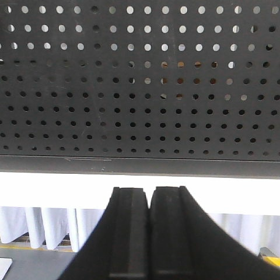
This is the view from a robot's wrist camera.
Q: the camera and the spot at pixel (188,113) less than 9 inches apart? (Y/N)
A: N
Q: how far away is the spot at pixel (135,202) from the spot at pixel (96,106)
Reply in plain English.
A: Approximately 8.5 inches.
Q: Depth of the spot at pixel (98,119) from the viewer? Reply in plain English.
A: Maybe 12.3 inches.
Q: In this picture, how far from the camera is the spot at pixel (166,178)? Reply in plain English.
A: Looks like 13.2 inches.
Q: If you stretched a string from the spot at pixel (28,77) straight to the spot at pixel (188,113), how long would it be? Reply in plain English.
A: My estimate is 6.6 inches.
